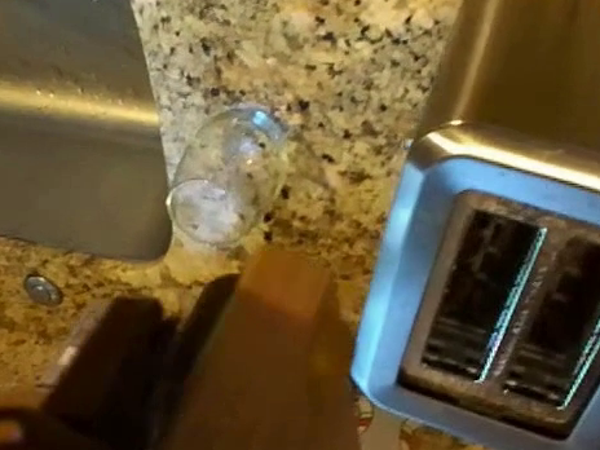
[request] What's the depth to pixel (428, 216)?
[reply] about 0.560 m
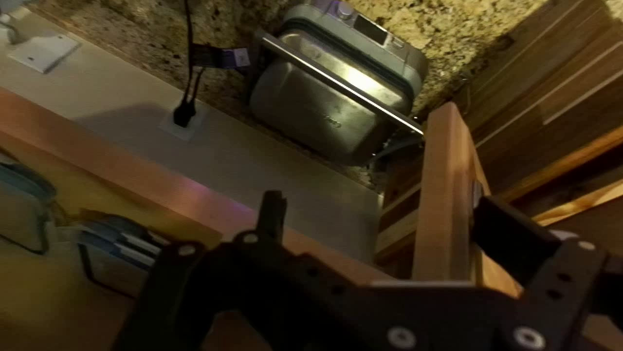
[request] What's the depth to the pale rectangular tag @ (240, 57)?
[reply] about 0.739 m
